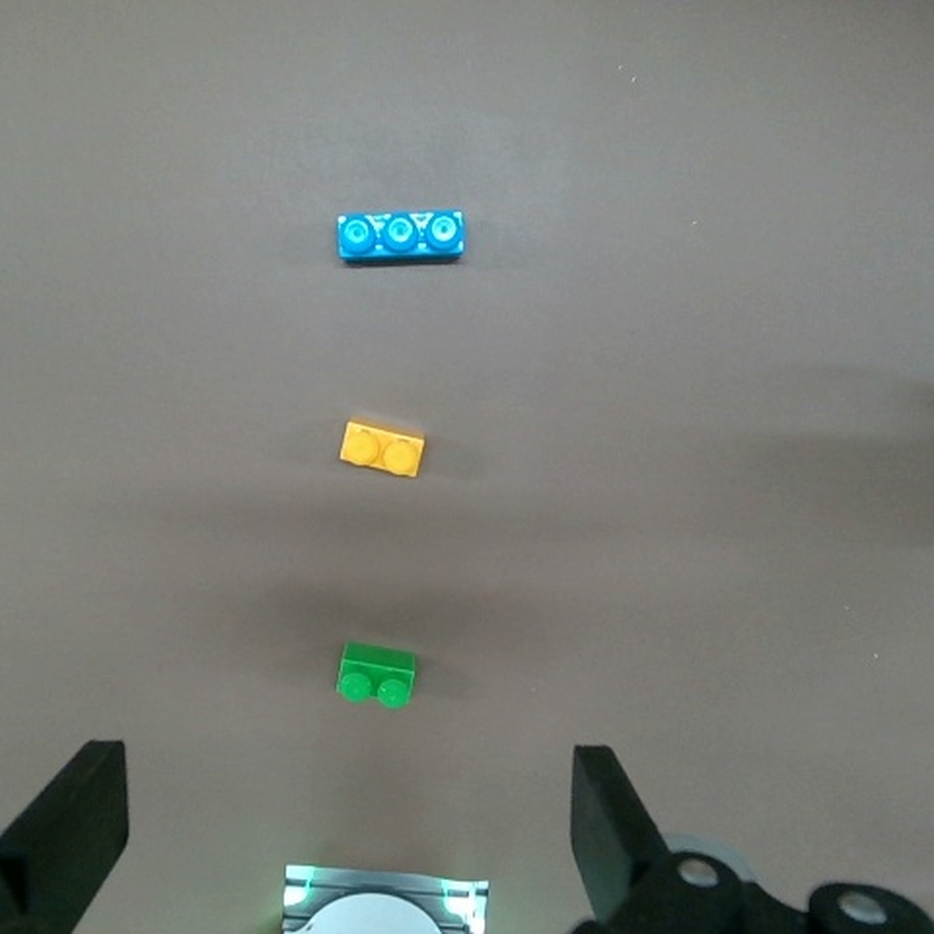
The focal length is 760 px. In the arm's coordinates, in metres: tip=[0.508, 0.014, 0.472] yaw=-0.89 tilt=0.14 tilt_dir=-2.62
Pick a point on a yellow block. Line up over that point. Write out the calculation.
Yellow block: at (370, 446)
Where the gripper would land: (401, 419)
Gap right in the image ≈ -0.023 m
Gap up in the image ≈ -0.015 m
Image right, in the arm's axes = (cos(yaw), sin(yaw)) = (cos(-0.89), sin(-0.89)) = (0.629, -0.777)
Image up, in the arm's axes = (-sin(yaw), cos(yaw)) = (0.777, 0.629)
Move = gap right × image right + gap up × image up = -0.023 × (0.629, -0.777) + (-0.015) × (0.777, 0.629) = (-0.026, 0.008) m
Goal = tip + move = (0.508, 0.014) + (-0.026, 0.008) = (0.482, 0.022) m
Length of the move = √((-0.026)² + 0.008²) = 0.027 m
Lined up already (within 0.02 m)? 0.027 ≥ 0.02, so no
